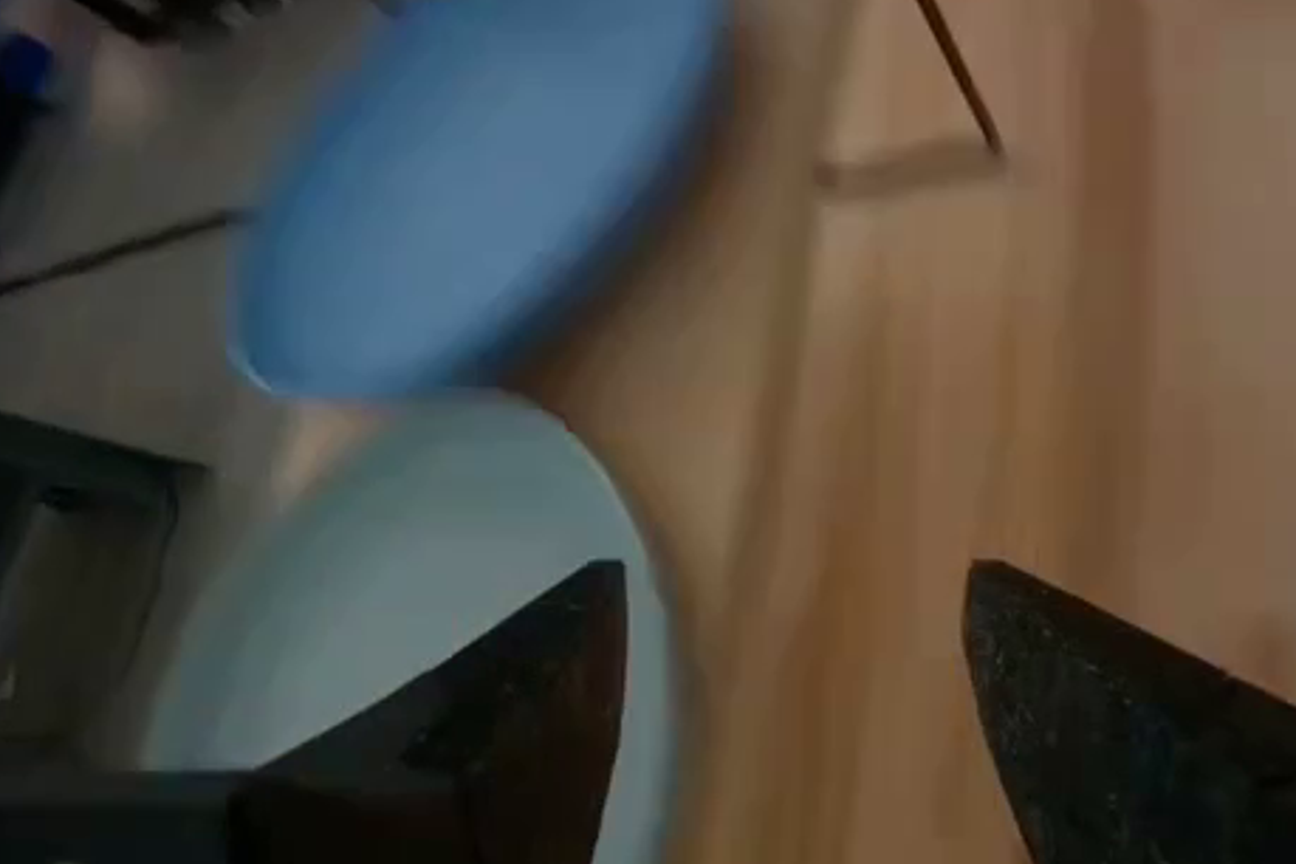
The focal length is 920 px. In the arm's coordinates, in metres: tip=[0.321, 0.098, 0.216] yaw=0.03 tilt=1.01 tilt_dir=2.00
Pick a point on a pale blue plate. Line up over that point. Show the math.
Pale blue plate: at (470, 509)
Going straight down, the gripper lands at: (1154, 841)
Error right in the image ≈ -0.138 m
Error up in the image ≈ 0.081 m
Image right, in the arm's axes = (cos(yaw), sin(yaw)) = (cos(0.03), sin(0.03)) = (1.000, 0.030)
Image up, in the arm's axes = (-sin(yaw), cos(yaw)) = (-0.030, 1.000)
Move = error right · image right + error up · image up = -0.138 · (1.000, 0.030) + 0.081 · (-0.030, 1.000) = (-0.140, 0.077) m
Goal = tip + move = (0.321, 0.098) + (-0.140, 0.077) = (0.181, 0.175) m
Length of the move = √((-0.140)² + 0.077²) = 0.160 m
Lined up before the move (within 0.02 m)? 0.160 ≥ 0.02, so no
